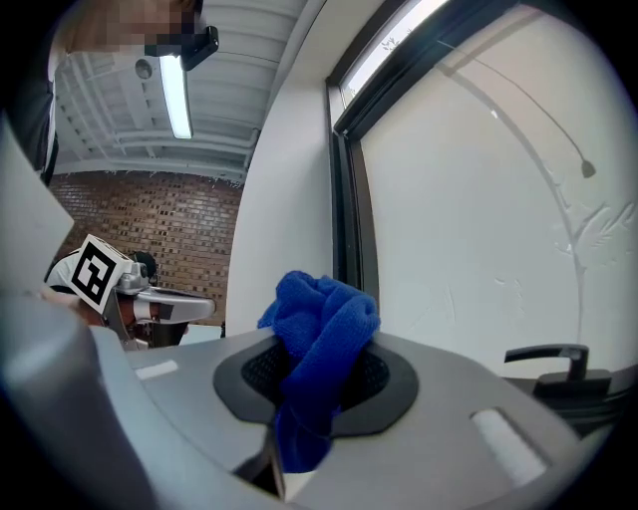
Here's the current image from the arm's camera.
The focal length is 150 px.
Query: The bunched blue cloth at pixel (x=322, y=317): less than 0.05 metres from camera? Return a boolean.
Result: false
Query: The spot at (x=186, y=275): less than 0.9 metres from camera? Return a boolean.
Result: false
Query: The spot at (x=245, y=156): less than 4 metres from camera? Return a boolean.
Result: true
Query: The spot at (x=263, y=273): less than 0.25 metres from camera? Return a boolean.
Result: false
